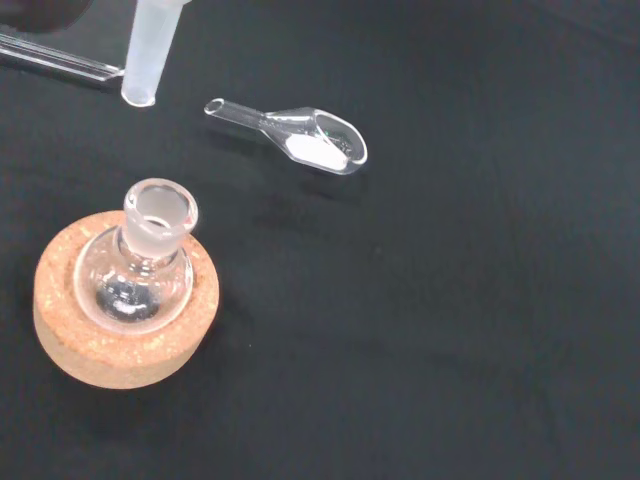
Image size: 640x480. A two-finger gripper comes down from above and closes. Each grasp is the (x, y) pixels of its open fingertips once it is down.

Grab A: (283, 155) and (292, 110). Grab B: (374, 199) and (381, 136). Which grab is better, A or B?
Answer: A

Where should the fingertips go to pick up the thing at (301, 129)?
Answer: [[293, 169], [300, 103]]

